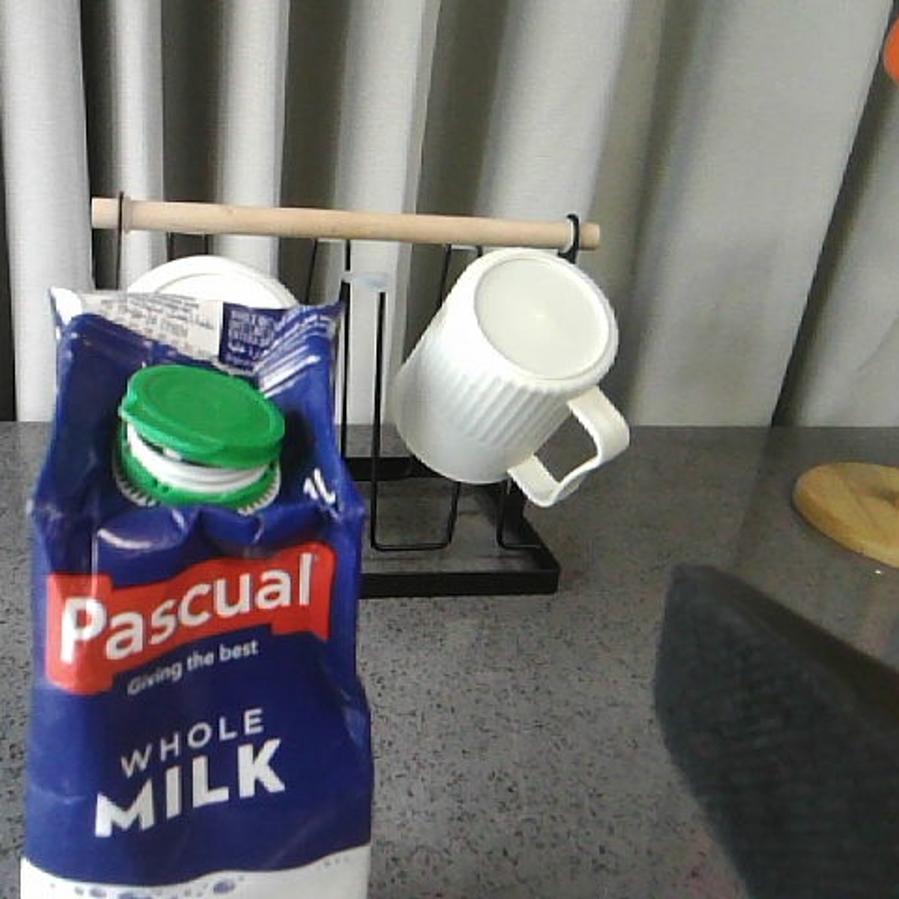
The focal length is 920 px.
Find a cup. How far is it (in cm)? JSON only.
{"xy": [517, 347], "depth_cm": 39.2}
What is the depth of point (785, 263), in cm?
64.2
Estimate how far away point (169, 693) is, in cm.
16.8
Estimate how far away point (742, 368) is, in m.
0.677
